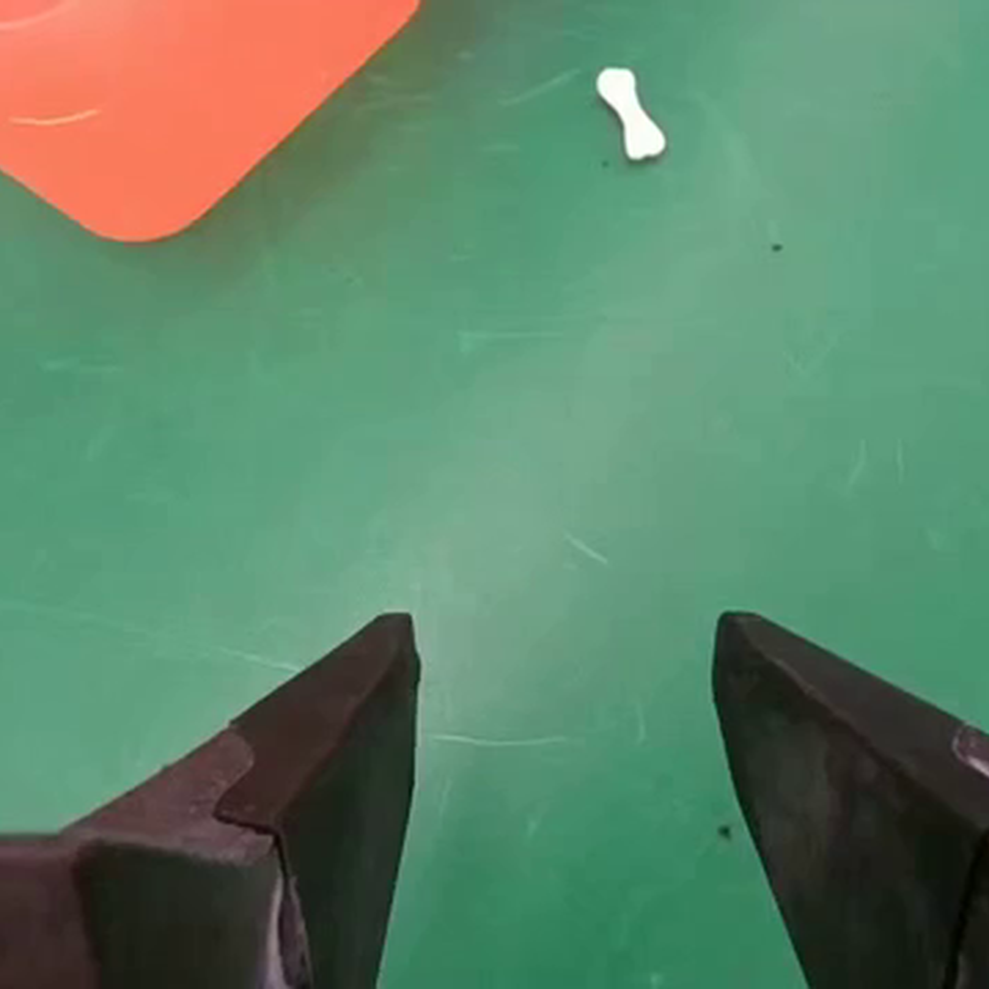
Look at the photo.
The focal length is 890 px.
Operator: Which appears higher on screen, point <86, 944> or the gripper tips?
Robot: The gripper tips.
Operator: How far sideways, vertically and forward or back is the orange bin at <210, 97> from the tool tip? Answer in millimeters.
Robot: Left by 70 millimetres, then up by 73 millimetres, then forward by 116 millimetres.
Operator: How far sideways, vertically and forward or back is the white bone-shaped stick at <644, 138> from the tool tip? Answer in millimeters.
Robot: Right by 29 millimetres, then up by 66 millimetres, then forward by 140 millimetres.
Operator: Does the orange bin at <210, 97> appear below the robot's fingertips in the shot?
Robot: No.
